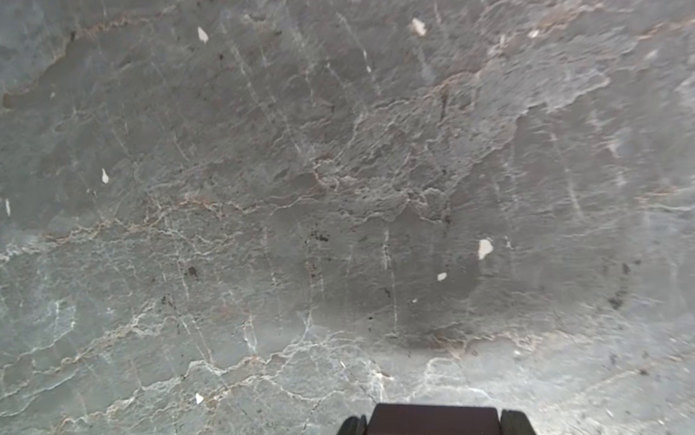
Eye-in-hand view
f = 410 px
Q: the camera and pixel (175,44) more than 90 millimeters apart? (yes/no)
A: yes
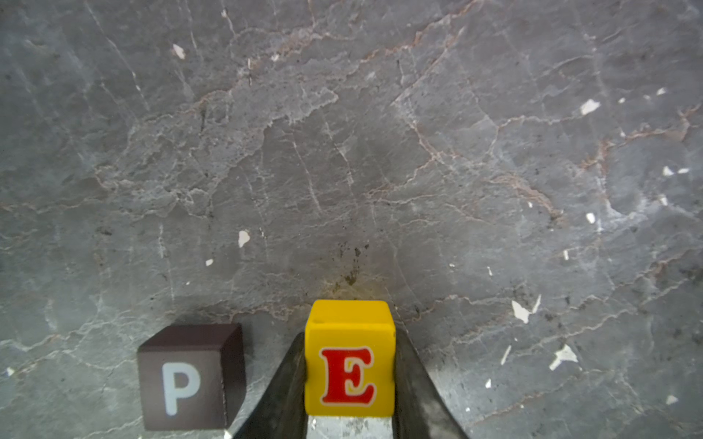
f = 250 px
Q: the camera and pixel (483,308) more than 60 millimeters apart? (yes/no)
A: yes
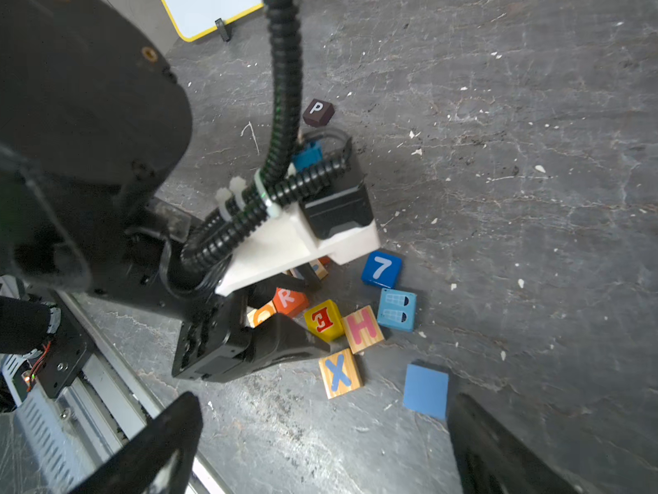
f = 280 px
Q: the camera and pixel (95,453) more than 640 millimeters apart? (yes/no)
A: no
